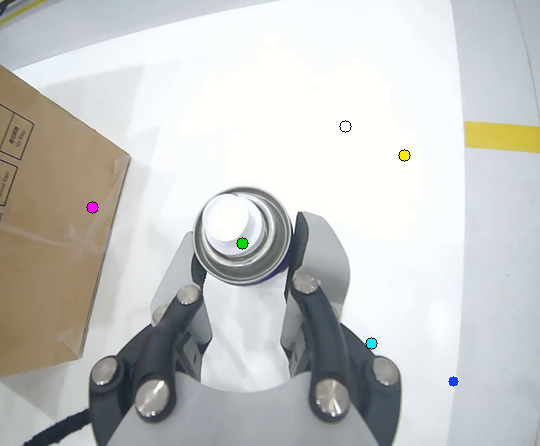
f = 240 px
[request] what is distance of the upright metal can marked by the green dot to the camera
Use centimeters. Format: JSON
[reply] {"result_cm": 9.3}
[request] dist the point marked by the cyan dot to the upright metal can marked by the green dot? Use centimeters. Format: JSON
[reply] {"result_cm": 14.2}
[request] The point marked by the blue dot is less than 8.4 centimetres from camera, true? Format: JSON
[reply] {"result": false}
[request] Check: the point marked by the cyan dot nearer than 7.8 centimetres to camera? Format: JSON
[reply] {"result": false}
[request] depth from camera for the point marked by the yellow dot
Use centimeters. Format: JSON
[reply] {"result_cm": 20.0}
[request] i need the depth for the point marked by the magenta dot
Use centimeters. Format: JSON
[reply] {"result_cm": 22.5}
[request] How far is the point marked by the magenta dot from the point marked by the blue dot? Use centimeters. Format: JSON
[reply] {"result_cm": 32.8}
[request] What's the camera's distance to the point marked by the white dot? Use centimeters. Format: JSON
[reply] {"result_cm": 21.7}
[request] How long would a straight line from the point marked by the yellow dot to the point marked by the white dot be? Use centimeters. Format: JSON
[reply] {"result_cm": 5.5}
